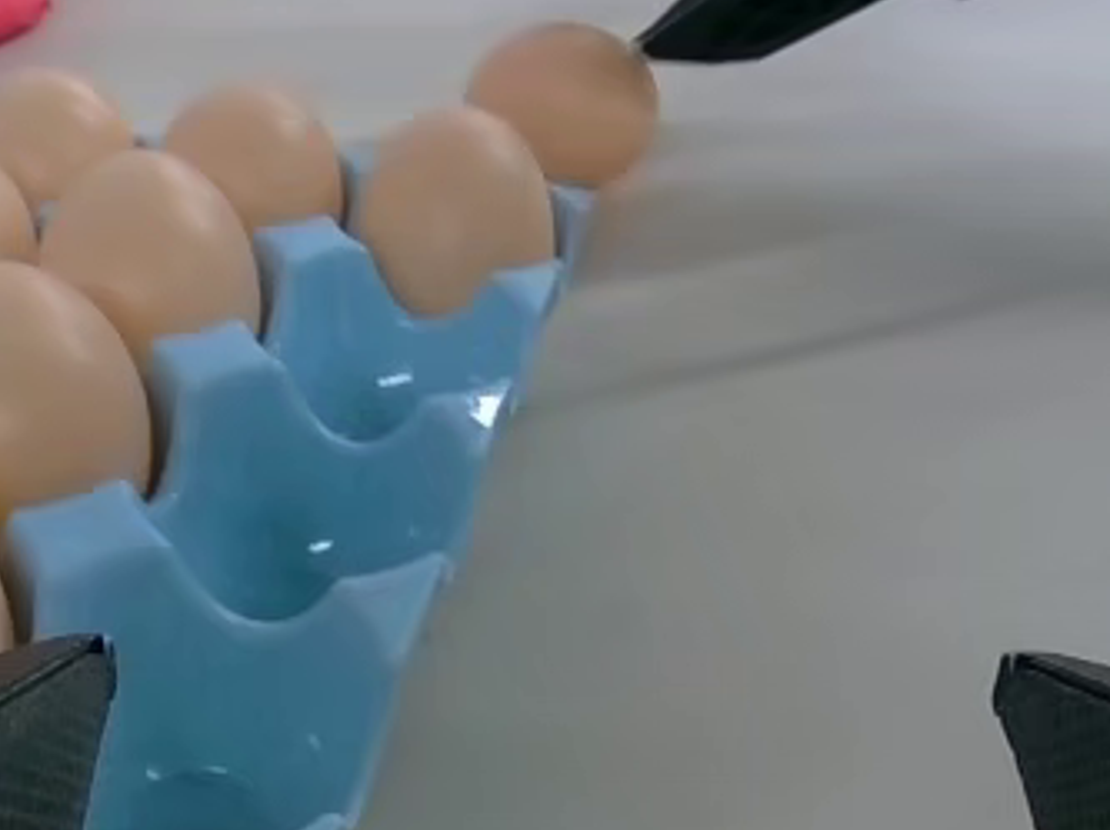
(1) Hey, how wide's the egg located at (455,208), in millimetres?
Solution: 38 millimetres
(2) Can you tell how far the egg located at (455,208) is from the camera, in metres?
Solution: 0.266 metres
